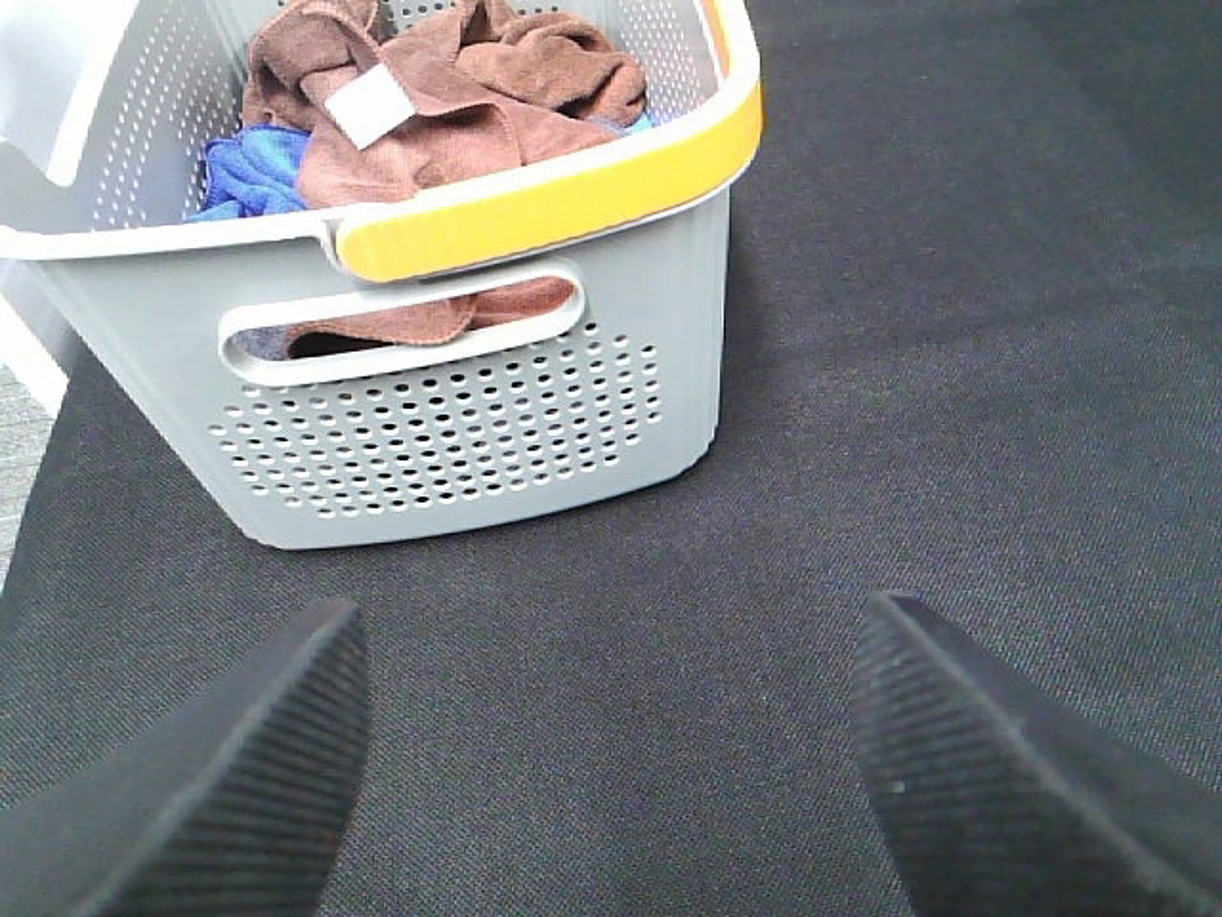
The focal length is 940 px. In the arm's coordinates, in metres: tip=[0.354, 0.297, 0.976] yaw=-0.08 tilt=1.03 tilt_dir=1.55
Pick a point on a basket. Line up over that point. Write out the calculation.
Basket: at (476, 449)
Going straight down, the gripper lands: below the picture
Gap right in the picture: about -0.068 m
Gap up in the picture: about 0.177 m
Picture right, in the arm's axes = (cos(yaw), sin(yaw)) = (cos(-0.08), sin(-0.08)) = (0.997, -0.080)
Picture up, in the arm's axes = (-sin(yaw), cos(yaw)) = (0.080, 0.997)
Move = gap right * picture right + gap up * picture up = -0.068 * (0.997, -0.080) + 0.177 * (0.080, 0.997) = (-0.054, 0.182) m
New position = tip + move = (0.354, 0.297) + (-0.054, 0.182) = (0.300, 0.479) m
Length of the move = sqrt((-0.054)^2 + 0.182^2) = 0.190 m
Already lined up (within 0.02 m)? 0.190 >= 0.02, so no
